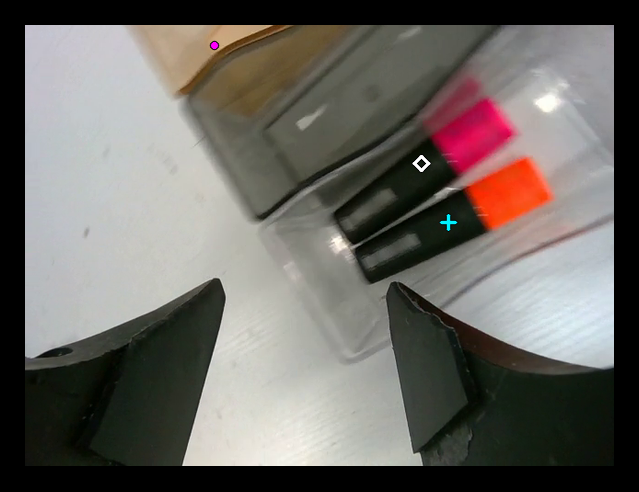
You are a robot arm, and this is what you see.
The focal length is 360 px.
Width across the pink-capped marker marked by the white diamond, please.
2.6 cm
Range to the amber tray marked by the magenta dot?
18.3 cm
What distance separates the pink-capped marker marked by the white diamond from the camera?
19.1 cm
